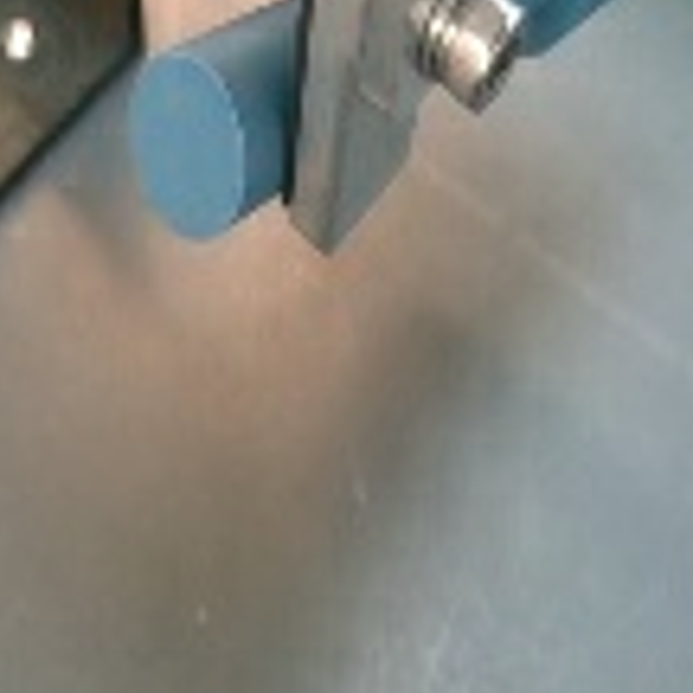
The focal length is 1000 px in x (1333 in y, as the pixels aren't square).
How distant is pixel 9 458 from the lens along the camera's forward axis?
9.45 inches

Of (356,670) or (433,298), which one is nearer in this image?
(356,670)

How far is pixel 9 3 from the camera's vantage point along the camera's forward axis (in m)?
0.297

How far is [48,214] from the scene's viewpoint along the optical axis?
27.3 centimetres

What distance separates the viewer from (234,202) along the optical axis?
0.131 metres

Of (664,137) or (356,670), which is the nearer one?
(356,670)

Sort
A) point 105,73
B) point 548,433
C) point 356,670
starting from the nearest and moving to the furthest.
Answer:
point 356,670
point 548,433
point 105,73

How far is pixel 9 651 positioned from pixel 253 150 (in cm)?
13.2

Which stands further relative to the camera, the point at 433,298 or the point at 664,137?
the point at 664,137

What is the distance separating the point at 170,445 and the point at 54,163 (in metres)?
0.079

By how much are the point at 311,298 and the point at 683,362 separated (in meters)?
0.094

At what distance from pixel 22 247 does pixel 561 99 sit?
16.2cm

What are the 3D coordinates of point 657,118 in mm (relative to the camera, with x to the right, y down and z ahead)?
(89, -51, 310)

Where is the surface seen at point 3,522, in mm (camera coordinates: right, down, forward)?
(-82, 32, 233)

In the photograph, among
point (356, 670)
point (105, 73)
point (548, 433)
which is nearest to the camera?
point (356, 670)

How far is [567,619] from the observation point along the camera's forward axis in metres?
0.240

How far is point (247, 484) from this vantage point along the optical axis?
245 millimetres

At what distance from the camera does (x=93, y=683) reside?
8.67 inches

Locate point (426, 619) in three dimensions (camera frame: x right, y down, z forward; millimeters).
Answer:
(17, 46, 236)

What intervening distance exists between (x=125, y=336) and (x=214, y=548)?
0.051 metres

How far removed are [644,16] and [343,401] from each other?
14.7cm

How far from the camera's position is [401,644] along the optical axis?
23.3 cm

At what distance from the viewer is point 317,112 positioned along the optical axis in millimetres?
121
